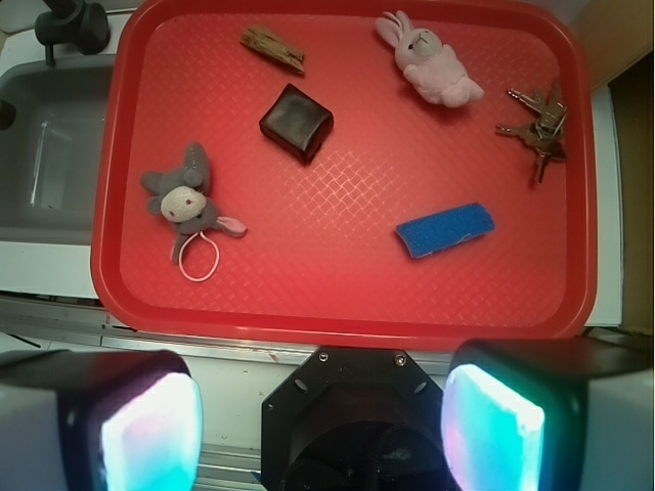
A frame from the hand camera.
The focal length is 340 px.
> Tell me how far into the scene the grey sink at 46,165 sits, measured from the camera. (in centimeters)
29.9 cm.
> How far from the black block at 295,122 is the pink plush rabbit at 430,63 in centimeters?
11.6 cm.
> Check: the grey plush mouse at 186,199 nearer than 11 cm to camera?
No.
> What's the camera depth reading for the blue sponge at 445,230 in centimeters?
26.6 cm.
> Please estimate how far the red tray at 338,308 lies from the grey sink at 46,165. (in centimeters)
30.0 cm.
> How far away from the viewer does the black block at 295,122 sit in centimeters?
26.8 cm.
> Distance of the pink plush rabbit at 430,63 from the lens in centimeters?
25.9 cm.
